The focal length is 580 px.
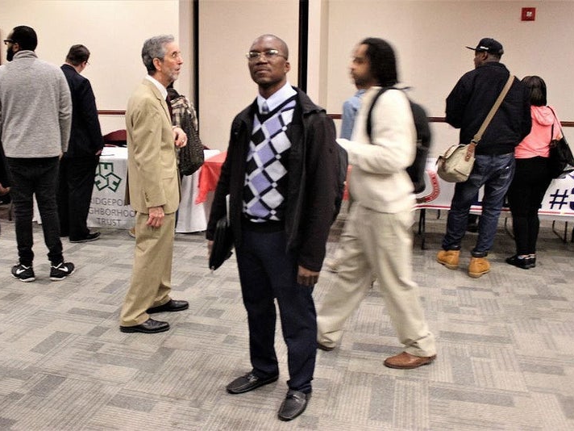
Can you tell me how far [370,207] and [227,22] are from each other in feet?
13.2

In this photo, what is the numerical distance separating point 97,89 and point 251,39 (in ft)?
6.25

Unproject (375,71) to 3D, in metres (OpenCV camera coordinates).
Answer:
(0.35, -0.56, 2.25)

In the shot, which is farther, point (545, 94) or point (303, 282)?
point (545, 94)

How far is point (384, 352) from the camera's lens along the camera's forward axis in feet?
8.76

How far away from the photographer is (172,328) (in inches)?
114

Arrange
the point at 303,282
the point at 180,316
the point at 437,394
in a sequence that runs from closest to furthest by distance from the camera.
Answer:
the point at 303,282
the point at 437,394
the point at 180,316

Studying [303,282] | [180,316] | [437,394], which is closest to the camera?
[303,282]

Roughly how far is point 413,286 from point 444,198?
1887 mm

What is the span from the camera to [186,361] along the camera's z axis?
2.55 metres

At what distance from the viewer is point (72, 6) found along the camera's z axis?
6316mm

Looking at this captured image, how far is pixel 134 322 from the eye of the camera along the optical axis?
9.20ft

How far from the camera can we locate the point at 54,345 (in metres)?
2.69

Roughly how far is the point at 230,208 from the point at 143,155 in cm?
72

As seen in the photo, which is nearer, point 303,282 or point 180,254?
point 303,282

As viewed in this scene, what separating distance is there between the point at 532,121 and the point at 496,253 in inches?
41.4

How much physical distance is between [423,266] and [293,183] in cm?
236

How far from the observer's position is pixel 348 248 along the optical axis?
8.19ft

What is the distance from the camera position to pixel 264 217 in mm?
1942

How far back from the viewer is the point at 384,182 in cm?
227

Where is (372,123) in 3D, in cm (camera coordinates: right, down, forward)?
(33, -35, 220)

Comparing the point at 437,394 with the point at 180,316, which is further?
the point at 180,316

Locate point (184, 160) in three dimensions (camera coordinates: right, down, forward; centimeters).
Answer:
(-68, -37, 383)
